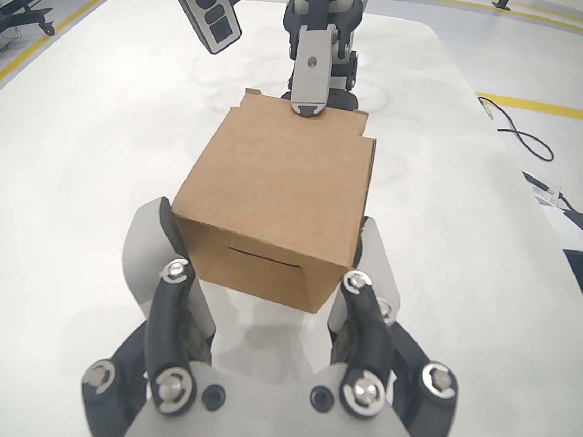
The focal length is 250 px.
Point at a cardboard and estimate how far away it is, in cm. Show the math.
Pixel: (269, 206)
Edge pixels: (185, 180), (361, 218)
Size in pixels = √((361 − 185)² + (218 − 180)²) = 180 px
True size ≈ 8.1 cm
Depth = focal length × true size ÷ size in pixels = 250 × 8.1 ÷ 180 = 11.2 cm
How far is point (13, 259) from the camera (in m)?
0.173
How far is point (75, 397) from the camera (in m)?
0.133
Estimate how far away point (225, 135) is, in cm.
13.3
